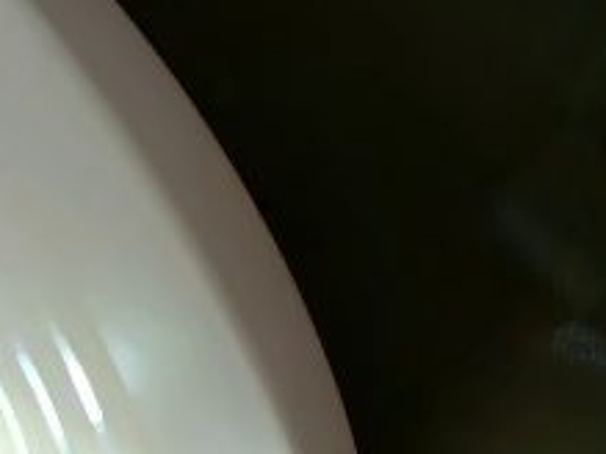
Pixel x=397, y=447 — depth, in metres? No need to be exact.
~0.10 m

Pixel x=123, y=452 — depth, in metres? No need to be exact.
~0.11 m

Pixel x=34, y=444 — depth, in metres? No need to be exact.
~0.12 m

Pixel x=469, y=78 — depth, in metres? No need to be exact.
~0.08 m

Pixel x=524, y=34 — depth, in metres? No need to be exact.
~0.08 m

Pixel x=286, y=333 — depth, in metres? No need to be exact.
~0.09 m

